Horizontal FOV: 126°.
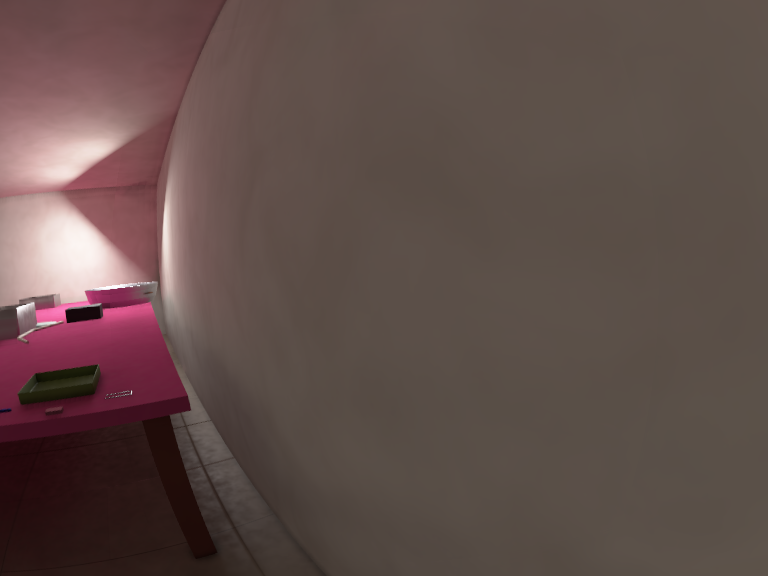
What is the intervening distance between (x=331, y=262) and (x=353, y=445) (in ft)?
1.213

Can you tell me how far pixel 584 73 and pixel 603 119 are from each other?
0.054 metres

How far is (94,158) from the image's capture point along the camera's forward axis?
10.131ft

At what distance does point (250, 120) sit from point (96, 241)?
18.103ft

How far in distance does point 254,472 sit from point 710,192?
1777 millimetres

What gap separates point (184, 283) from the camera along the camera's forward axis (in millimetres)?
2347

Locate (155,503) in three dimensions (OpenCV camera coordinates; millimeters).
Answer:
(-1124, 1060, 1230)

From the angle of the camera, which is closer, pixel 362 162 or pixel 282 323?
pixel 362 162

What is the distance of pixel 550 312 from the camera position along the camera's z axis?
33.1cm

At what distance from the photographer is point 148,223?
495.6 centimetres

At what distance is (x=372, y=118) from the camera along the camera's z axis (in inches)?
20.12

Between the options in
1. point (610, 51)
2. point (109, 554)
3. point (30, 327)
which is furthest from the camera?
point (30, 327)

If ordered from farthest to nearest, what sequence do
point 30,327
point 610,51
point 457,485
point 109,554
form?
point 30,327, point 109,554, point 457,485, point 610,51

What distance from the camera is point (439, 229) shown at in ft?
1.430

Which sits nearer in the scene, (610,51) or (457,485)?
(610,51)

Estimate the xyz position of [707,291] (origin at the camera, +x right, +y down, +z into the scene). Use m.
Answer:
(0.272, 0.003, 0.205)

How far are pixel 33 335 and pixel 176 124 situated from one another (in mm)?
2240

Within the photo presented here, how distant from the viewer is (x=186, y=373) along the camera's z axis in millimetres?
3130

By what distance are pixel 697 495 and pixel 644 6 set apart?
0.475 m

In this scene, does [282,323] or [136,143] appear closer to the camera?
[282,323]

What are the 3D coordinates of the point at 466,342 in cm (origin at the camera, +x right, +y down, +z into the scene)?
(10.2, 6.7, 42.1)

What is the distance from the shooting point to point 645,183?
23.9 cm

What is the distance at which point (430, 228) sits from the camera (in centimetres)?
44.7
